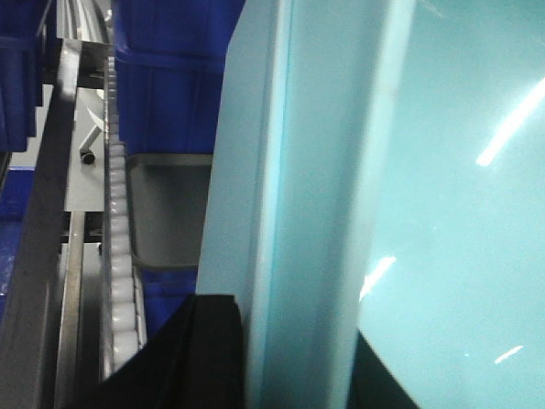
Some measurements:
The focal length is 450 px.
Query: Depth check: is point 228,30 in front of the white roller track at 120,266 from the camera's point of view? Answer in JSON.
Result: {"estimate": false}
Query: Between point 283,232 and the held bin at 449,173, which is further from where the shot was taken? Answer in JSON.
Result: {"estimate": "held bin at 449,173"}
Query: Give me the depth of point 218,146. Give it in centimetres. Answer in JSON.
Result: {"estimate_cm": 22.6}
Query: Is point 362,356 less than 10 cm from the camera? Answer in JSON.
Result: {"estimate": true}
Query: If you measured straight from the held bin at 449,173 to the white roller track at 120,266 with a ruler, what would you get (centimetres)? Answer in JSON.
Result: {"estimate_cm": 41.3}
